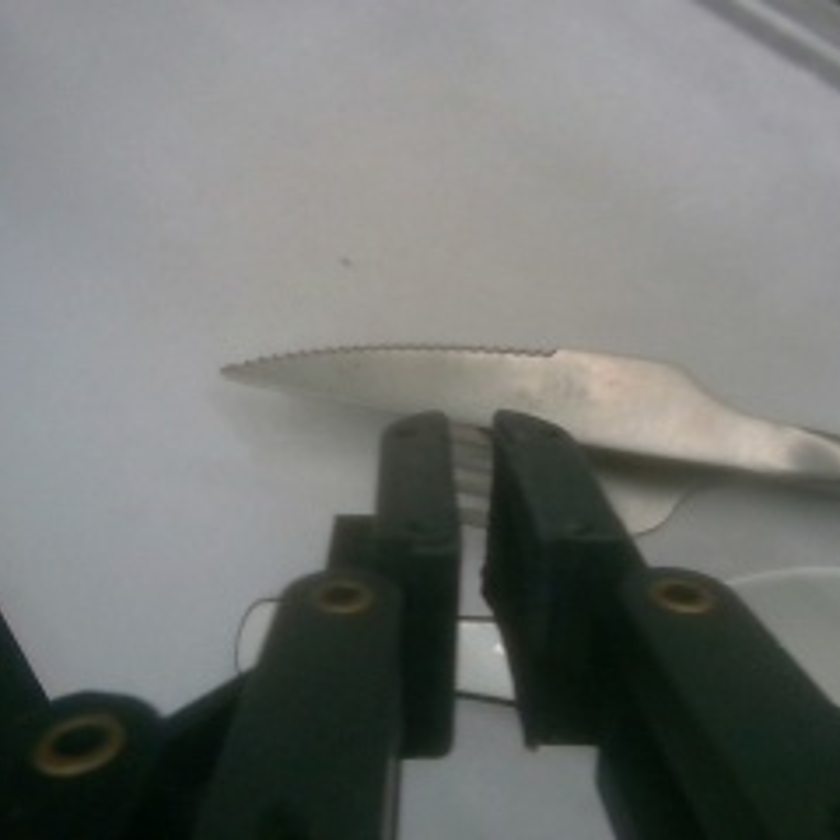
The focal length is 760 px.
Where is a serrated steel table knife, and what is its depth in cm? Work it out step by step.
Pixel: (631, 407)
Edges: (683, 461), (697, 385)
Apparent size = √((697 − 683)² + (461 − 385)²) = 77 px
Real size ≈ 1.6 cm
Distance = focal length × real size ÷ apparent size = 760 × 1.6 ÷ 77 = 15.8 cm
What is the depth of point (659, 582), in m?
0.072
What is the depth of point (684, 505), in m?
0.160
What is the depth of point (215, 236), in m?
0.202
